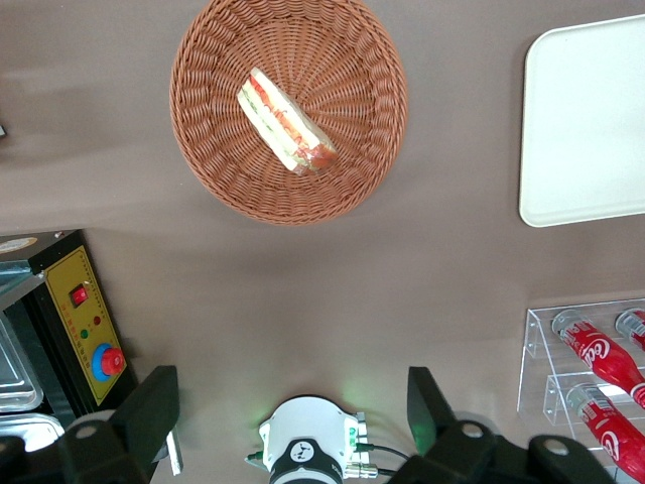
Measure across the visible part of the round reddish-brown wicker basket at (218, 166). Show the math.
Physical size ≈ 29.2 cm
Edges: (170, 112), (407, 112)
Size in the image = 407 − 170 = 237 px
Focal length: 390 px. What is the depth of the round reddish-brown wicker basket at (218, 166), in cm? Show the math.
Distance = focal length × physical size / size in the image = 390 × 29.2 / 237 = 48.1 cm
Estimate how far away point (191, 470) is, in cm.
81.0
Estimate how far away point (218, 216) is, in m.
0.591
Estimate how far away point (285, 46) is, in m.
0.491
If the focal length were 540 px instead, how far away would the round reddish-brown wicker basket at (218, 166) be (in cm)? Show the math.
Distance = focal length × physical size / size in the image = 540 × 29.2 / 237 = 66.5 cm
